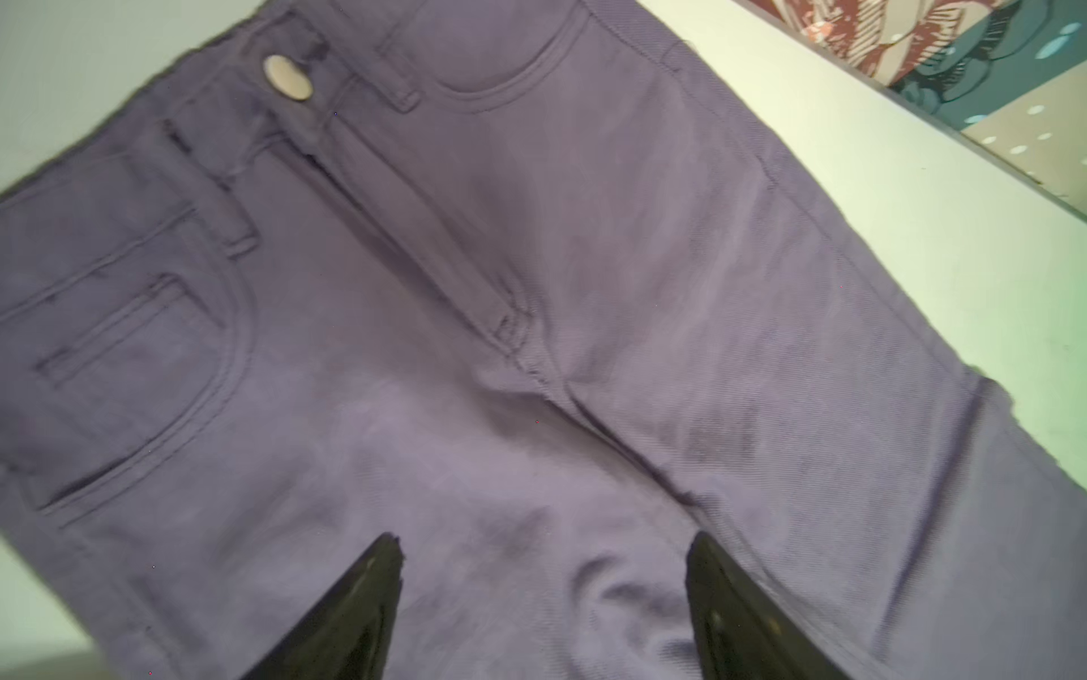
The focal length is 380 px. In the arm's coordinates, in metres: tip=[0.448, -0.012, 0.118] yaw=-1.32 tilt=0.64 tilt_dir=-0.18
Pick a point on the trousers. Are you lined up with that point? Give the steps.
Trousers: pixel (484, 303)
Spot straight below the gripper: (483, 462)
Error right in the picture ≈ 0.001 m
Error up in the picture ≈ 0.075 m
Picture right, in the arm's axes = (cos(yaw), sin(yaw)) = (cos(-1.32), sin(-1.32)) = (0.248, -0.969)
Picture up, in the arm's axes = (-sin(yaw), cos(yaw)) = (0.969, 0.248)
Move = error right × picture right + error up × picture up = 0.001 × (0.248, -0.969) + 0.075 × (0.969, 0.248) = (0.073, 0.018) m
Goal = tip + move = (0.448, -0.012) + (0.073, 0.018) = (0.521, 0.006) m
Distance to move = √(0.073² + 0.018²) = 0.075 m
Lined up (within 0.02 m)? 0.075 ≥ 0.02, so no
